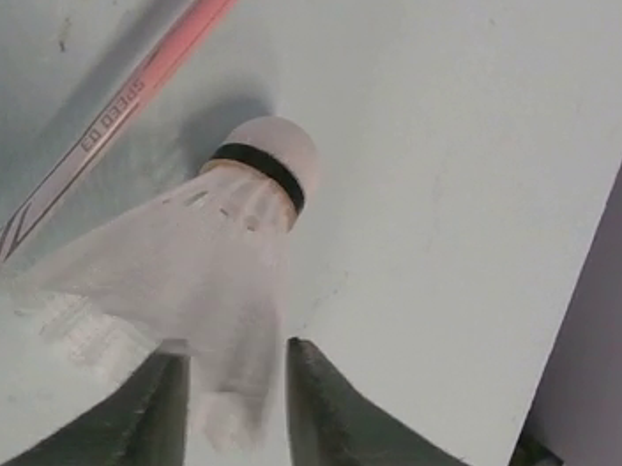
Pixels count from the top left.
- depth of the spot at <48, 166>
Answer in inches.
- 6.1 inches
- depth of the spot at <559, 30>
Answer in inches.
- 10.1 inches
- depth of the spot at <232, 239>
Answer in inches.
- 5.9 inches
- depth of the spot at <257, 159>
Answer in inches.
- 6.3 inches
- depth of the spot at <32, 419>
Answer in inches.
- 7.1 inches
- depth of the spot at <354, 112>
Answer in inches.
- 8.2 inches
